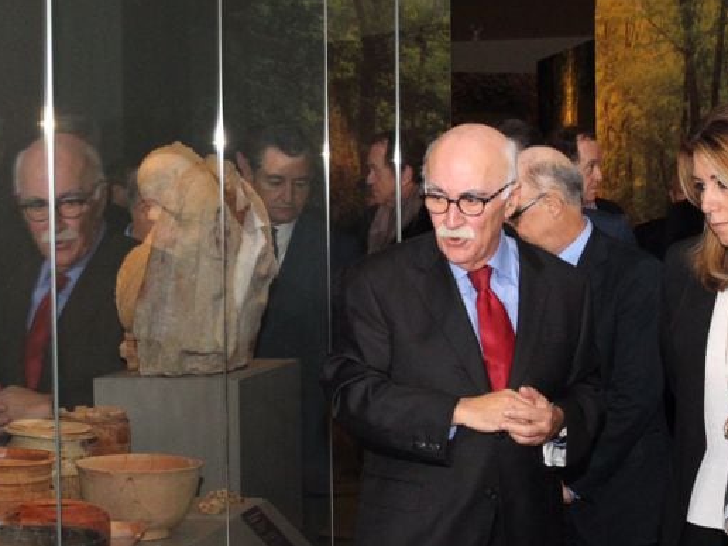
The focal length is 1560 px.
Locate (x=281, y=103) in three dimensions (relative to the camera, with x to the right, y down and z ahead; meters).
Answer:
(-0.26, -0.53, 4.90)

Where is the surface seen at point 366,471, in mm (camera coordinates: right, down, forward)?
(4, 427, 3345)

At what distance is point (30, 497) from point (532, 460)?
105cm

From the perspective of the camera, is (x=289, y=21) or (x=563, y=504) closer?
(x=563, y=504)

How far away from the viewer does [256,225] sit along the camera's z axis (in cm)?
470

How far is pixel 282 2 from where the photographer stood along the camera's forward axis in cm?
489

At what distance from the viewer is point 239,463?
177 inches

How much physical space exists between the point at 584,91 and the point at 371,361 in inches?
528

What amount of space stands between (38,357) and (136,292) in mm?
628

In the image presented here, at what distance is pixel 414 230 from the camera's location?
20.2 ft

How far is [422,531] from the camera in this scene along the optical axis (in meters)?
3.16

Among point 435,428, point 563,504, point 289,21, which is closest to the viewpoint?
point 435,428

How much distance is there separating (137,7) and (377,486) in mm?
1328

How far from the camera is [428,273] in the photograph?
3242mm

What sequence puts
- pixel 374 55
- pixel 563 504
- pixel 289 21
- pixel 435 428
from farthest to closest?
pixel 374 55
pixel 289 21
pixel 563 504
pixel 435 428

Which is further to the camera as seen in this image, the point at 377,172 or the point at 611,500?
the point at 377,172

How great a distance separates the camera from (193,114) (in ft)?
13.7

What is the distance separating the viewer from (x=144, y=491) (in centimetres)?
383

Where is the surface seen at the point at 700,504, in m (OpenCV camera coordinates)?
(0.69, 0.48, 3.25)

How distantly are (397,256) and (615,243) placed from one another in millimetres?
1107

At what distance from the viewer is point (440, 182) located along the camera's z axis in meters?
3.17

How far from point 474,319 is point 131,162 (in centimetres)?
98
